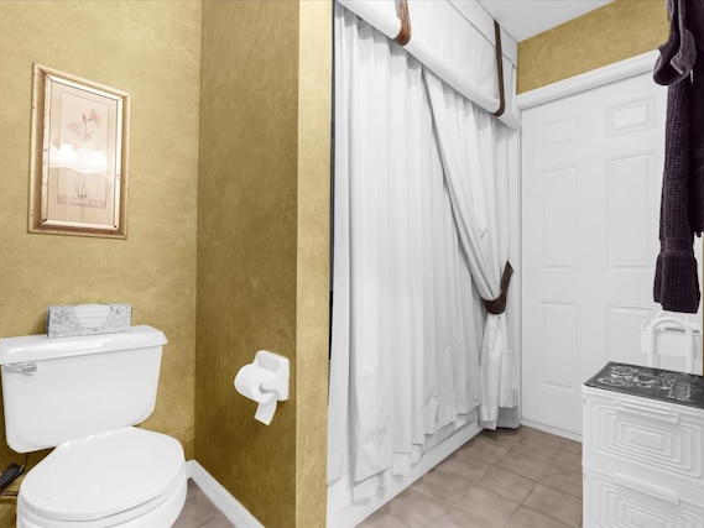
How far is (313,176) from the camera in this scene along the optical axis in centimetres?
137

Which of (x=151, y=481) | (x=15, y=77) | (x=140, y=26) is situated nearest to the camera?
(x=151, y=481)

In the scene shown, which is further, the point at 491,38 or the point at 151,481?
the point at 491,38

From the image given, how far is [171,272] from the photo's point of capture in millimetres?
1858

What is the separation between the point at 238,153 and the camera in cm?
163

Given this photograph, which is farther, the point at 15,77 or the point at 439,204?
the point at 439,204

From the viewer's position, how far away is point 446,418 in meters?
2.02

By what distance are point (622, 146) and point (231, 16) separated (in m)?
2.27

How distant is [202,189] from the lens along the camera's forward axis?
1.90 meters

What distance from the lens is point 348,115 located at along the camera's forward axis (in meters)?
1.60

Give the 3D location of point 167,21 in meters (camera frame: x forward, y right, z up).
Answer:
(1.84, -0.90, 1.19)

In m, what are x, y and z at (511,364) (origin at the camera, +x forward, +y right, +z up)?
(2.40, 1.05, -0.66)

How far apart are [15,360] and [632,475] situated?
2.08 metres

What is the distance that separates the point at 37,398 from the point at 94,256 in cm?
60

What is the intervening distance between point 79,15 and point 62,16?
66 mm

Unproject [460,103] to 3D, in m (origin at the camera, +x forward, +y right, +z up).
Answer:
(2.17, 0.65, 0.95)

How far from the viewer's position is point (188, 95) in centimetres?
192

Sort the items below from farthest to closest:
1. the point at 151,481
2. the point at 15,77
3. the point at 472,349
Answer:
the point at 472,349 → the point at 15,77 → the point at 151,481

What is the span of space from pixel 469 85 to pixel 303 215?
141 centimetres

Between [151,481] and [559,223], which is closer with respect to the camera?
[151,481]

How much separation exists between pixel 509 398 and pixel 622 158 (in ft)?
5.37

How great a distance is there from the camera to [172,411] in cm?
185

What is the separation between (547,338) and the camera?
2487mm
